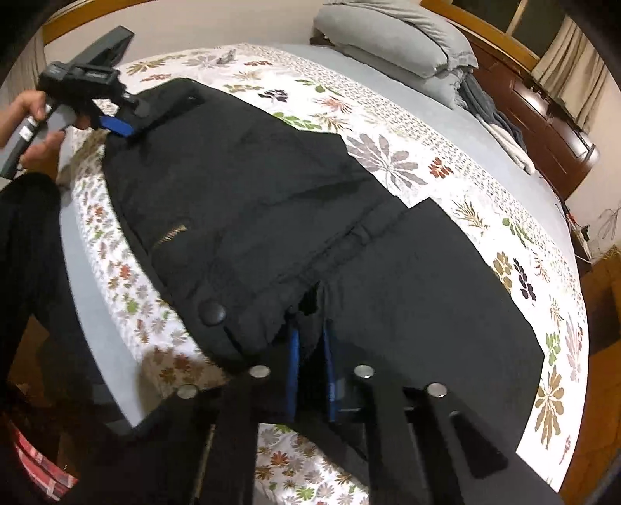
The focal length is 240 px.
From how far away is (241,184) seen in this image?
19.9 cm

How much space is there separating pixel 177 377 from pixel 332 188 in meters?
0.213

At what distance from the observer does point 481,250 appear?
292 millimetres

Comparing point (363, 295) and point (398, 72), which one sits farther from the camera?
point (398, 72)

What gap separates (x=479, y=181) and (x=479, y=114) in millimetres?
870

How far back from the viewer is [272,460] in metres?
0.126

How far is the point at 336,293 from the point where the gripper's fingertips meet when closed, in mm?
45

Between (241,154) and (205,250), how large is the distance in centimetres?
11.9

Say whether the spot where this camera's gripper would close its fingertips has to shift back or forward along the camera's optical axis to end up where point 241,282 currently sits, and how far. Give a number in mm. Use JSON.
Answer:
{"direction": "forward", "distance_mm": 28}

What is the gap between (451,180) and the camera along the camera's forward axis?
16.01 inches

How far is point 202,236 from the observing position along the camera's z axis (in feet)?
0.542

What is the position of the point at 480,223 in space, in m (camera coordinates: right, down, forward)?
(0.304, -0.070, 0.338)

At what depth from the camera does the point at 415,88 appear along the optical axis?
0.789 metres

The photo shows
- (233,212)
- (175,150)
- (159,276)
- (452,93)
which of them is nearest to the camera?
(159,276)

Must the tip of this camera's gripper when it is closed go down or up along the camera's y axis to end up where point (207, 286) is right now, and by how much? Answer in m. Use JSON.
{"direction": "up", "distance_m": 0.021}

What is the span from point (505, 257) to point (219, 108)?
49.7 cm

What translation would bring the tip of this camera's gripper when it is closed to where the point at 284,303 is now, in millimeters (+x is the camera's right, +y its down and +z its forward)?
(-18, -10, 29)

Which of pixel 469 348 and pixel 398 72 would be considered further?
pixel 398 72

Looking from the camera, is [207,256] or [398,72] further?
[398,72]

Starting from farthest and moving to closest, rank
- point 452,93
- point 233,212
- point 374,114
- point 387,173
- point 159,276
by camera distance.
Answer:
1. point 452,93
2. point 374,114
3. point 387,173
4. point 233,212
5. point 159,276

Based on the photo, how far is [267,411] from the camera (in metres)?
0.060

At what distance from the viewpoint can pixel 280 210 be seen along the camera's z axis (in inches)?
7.68

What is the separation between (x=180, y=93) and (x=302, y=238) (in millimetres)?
276

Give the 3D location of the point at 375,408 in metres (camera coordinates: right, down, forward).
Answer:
(0.019, 0.042, 0.058)

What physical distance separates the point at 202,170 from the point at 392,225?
18.7cm

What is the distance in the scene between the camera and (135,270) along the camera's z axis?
0.170 metres

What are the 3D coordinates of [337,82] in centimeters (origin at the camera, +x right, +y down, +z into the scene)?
(8.5, -54.9, 56.4)
